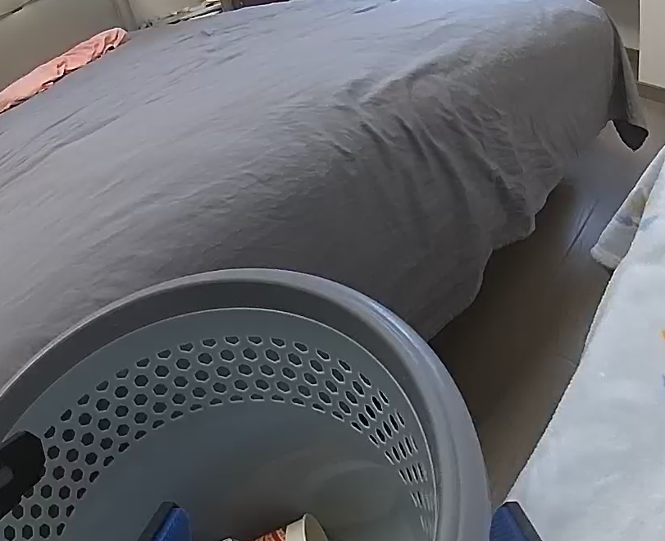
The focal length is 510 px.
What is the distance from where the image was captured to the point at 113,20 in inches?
77.71

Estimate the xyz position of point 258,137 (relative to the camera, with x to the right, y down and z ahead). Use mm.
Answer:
(-60, -112, 405)

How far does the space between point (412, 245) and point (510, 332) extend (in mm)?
390

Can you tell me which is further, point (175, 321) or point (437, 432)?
point (175, 321)

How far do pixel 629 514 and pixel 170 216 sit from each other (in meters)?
0.323

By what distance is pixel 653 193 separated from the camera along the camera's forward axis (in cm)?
29.2

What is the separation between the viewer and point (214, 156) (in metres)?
0.392

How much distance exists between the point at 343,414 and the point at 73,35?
2.246 m

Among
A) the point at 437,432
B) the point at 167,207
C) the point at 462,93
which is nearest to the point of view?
the point at 437,432

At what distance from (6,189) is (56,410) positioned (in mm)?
393

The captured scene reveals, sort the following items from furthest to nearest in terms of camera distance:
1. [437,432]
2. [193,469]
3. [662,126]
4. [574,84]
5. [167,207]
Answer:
1. [662,126]
2. [574,84]
3. [167,207]
4. [193,469]
5. [437,432]

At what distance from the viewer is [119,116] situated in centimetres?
59.2

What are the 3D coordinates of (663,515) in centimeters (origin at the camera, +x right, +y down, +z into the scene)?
(11.7, 7.7, 13.2)

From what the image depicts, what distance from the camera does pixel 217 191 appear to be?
362mm

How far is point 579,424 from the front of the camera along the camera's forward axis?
169 millimetres

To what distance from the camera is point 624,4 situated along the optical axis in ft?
5.803

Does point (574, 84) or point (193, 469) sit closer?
point (193, 469)

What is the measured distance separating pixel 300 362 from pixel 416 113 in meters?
0.303

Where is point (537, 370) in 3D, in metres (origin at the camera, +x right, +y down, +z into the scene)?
(0.316, 0.143, 0.722)

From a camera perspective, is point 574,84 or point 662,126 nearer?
point 574,84

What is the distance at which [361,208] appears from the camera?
430 mm

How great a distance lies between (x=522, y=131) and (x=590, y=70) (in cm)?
31.6

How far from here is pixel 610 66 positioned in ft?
2.739
